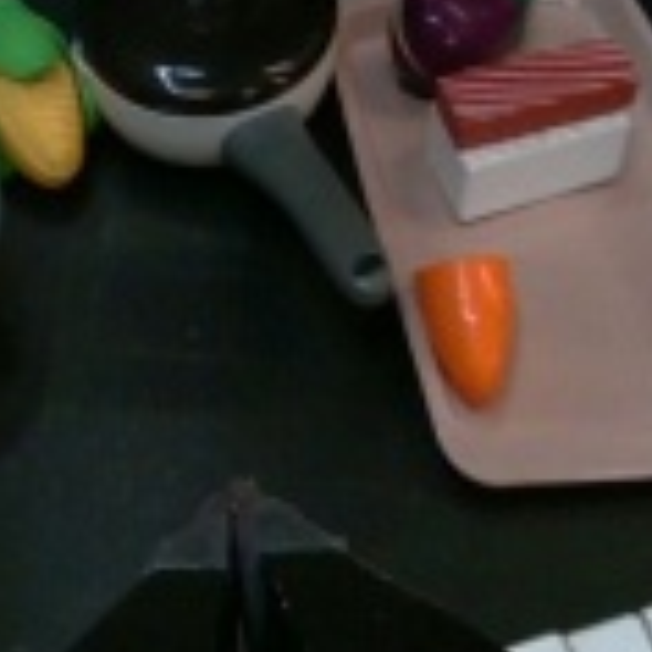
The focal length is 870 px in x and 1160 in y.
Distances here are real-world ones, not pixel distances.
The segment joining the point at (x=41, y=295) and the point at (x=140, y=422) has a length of 6.9 centimetres.
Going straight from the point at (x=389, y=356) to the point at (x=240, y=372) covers 5.9 centimetres.
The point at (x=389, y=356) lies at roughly 35.0 centimetres from the camera.
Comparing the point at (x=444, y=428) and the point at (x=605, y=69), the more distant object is the point at (x=605, y=69).
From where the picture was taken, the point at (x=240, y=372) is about 34.2 centimetres away.
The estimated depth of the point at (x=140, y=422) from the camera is 32.8 centimetres.
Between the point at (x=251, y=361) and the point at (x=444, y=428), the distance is 7.8 centimetres.
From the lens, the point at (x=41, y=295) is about 35.8 centimetres away.
